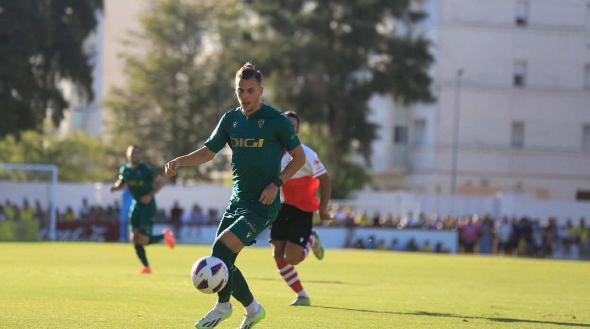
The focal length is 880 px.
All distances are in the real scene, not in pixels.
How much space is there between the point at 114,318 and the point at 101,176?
56.7 m

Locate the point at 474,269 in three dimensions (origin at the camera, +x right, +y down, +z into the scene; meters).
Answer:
(4.20, 2.46, 20.56)

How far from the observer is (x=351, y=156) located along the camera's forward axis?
174 ft

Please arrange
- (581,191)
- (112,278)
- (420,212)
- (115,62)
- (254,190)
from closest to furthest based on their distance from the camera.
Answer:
(254,190) → (112,278) → (420,212) → (581,191) → (115,62)

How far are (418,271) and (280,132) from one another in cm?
1196

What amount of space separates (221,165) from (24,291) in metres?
49.8

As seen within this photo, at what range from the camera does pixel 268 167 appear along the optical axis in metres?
7.78

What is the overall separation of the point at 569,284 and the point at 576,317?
647cm

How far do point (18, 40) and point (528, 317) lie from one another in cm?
2988

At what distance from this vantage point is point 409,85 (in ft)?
153

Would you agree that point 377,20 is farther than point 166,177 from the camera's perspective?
No

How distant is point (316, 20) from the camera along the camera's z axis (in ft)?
148

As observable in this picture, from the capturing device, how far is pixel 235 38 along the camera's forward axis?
5831cm

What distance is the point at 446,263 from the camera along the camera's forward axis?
77.4ft

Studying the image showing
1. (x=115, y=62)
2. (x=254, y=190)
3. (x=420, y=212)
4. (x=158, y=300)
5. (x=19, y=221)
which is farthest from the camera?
(x=115, y=62)

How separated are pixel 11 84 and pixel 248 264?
20.5 m

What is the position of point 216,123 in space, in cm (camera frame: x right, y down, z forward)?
(-509, -267, 5728)

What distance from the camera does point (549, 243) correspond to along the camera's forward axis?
3541 centimetres

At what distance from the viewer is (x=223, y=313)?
7.55 meters

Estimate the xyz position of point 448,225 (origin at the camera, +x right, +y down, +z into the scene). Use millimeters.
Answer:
(6285, 2518, 36094)

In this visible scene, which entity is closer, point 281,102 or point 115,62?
point 281,102

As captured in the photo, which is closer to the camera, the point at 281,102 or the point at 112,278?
the point at 112,278

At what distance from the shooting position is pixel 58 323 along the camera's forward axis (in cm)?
815
